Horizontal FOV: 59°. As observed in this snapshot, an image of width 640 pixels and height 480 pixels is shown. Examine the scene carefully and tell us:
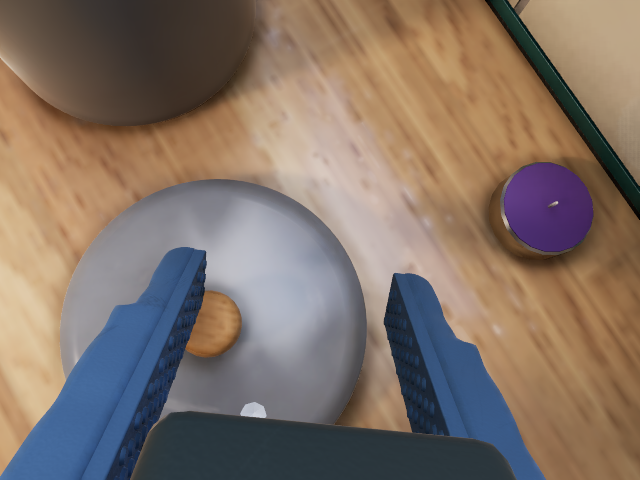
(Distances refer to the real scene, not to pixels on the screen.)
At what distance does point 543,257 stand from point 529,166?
1.45 inches

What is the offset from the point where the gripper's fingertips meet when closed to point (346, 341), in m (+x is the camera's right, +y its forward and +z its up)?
(0.016, 0.033, -0.022)

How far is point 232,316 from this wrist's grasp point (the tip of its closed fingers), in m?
0.026

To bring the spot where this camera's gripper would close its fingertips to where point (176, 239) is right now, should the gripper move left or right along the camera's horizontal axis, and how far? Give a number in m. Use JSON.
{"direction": "left", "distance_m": 0.044}

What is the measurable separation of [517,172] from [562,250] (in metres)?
0.035

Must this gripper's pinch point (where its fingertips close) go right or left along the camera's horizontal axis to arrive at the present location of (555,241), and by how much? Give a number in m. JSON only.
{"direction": "right", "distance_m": 0.098}

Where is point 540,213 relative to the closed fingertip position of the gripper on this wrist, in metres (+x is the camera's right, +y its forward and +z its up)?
(0.093, 0.053, 0.024)

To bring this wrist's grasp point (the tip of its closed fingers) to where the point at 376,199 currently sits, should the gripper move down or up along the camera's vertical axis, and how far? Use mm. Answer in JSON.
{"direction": "up", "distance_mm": 31}

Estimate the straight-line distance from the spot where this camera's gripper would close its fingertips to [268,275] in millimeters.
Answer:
34

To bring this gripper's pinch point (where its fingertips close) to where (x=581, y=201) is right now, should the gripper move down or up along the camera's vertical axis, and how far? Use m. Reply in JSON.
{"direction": "up", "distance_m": 0.029}

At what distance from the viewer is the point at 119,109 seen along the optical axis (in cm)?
21.3

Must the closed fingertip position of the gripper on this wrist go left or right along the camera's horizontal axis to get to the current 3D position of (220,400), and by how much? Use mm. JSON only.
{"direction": "left", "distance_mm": 27}

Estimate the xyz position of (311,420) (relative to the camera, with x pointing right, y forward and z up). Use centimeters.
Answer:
(-0.3, 19.5, -6.2)

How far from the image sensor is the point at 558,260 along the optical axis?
0.769 ft

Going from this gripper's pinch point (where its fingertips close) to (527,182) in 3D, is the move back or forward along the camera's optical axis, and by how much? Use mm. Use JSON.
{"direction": "forward", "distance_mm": 55}

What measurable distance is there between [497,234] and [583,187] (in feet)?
0.123

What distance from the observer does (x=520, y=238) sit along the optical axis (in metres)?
0.219

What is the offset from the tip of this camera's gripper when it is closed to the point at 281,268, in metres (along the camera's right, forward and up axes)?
(-0.007, 0.034, 0.004)

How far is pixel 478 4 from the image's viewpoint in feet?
0.830

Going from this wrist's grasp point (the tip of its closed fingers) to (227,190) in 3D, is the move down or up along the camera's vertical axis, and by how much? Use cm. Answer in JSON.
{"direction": "up", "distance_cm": 3.2}
